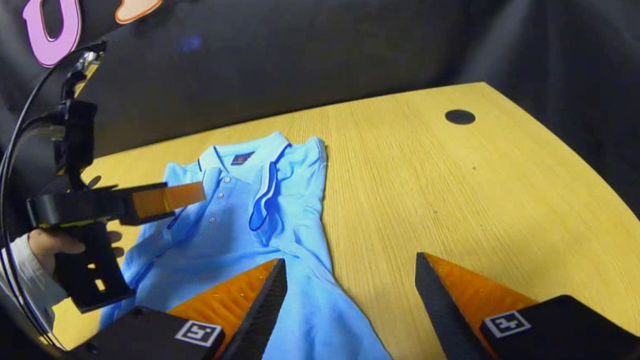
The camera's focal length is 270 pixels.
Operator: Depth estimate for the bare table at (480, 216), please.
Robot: approximately 255 millimetres
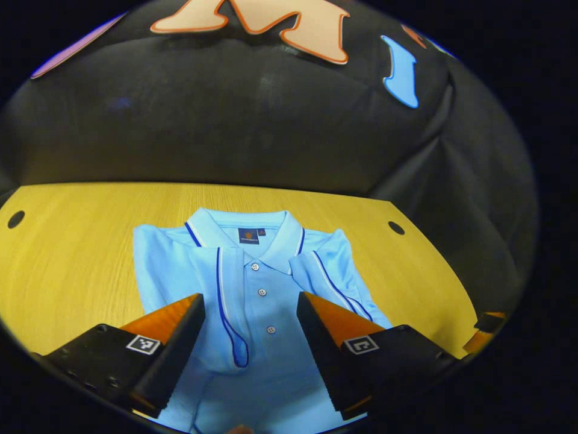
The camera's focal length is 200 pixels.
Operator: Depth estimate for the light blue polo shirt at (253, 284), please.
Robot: approximately 179 millimetres
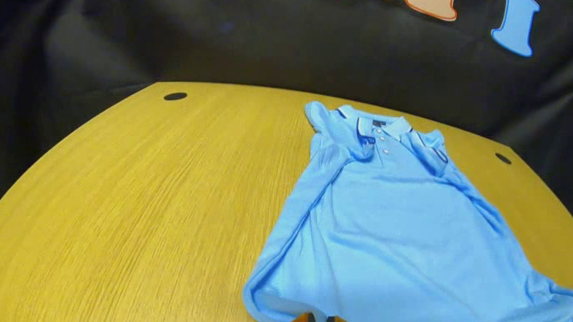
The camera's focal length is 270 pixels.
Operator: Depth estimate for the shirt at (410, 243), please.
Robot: approximately 241 millimetres
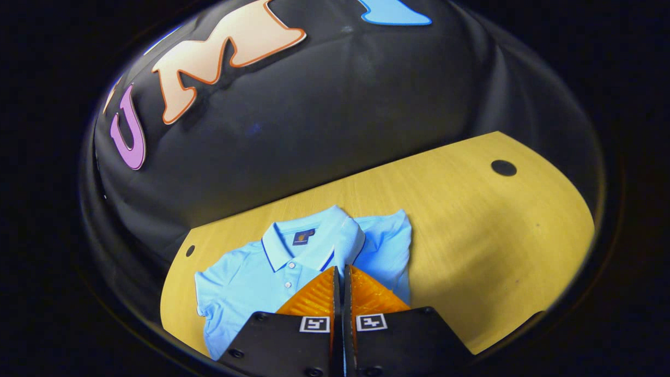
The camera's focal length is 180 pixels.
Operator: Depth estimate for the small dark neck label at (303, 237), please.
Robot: approximately 279 millimetres
